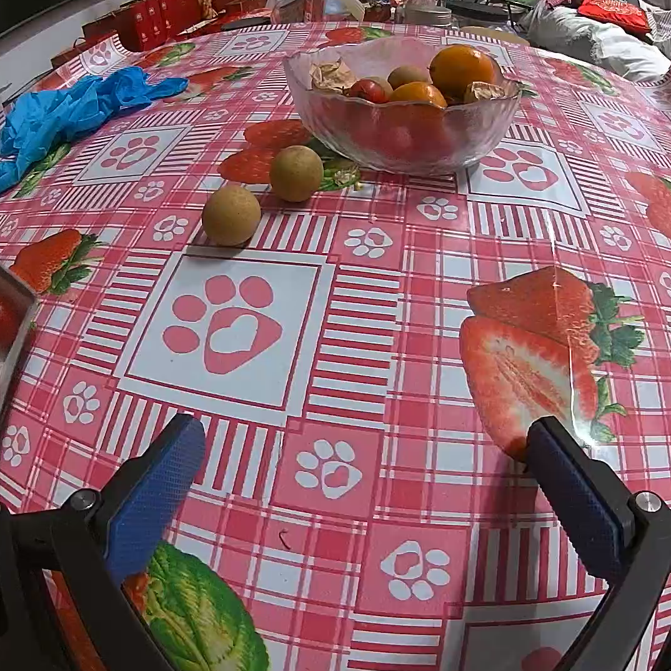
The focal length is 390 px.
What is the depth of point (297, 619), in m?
0.080
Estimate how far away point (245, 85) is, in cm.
27.7
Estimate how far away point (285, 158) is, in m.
0.162
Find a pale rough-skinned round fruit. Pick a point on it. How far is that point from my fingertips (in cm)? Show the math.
Where the fingertips would meet: at (363, 408), depth ~ 13.1 cm
Pale rough-skinned round fruit: at (230, 217), depth ~ 14.5 cm
Ahead = object depth - fingertip depth = 14.5 - 13.1 = 1.4 cm
Right of the fingertips ~ -5.3 cm
Down from the fingertips ~ -7.1 cm
Total distance = sqrt(ahead**2 + right**2 + down**2) = sqrt(1.4**2 + (-5.3)**2 + (-7.1)**2) = 9.0 cm
